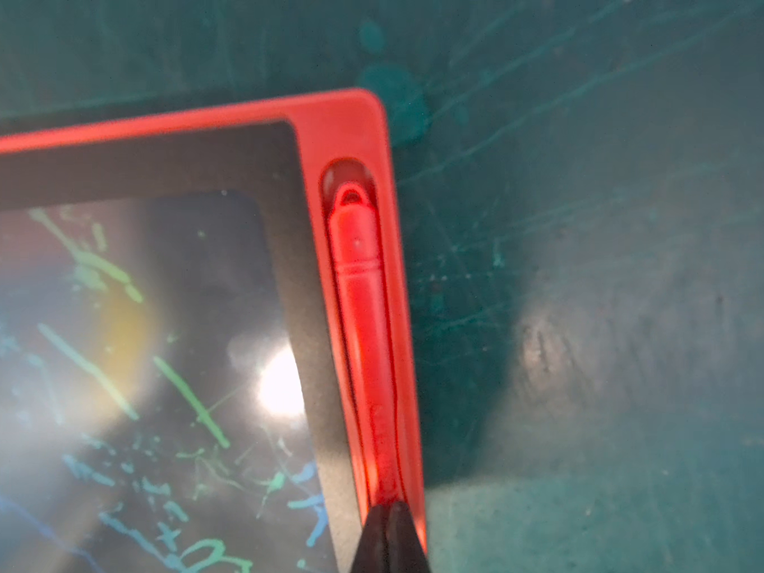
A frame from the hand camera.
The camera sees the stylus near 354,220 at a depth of 6.8 centimeters.
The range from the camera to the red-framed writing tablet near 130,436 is 9.5 centimeters.
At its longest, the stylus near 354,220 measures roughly 6.9 centimeters.
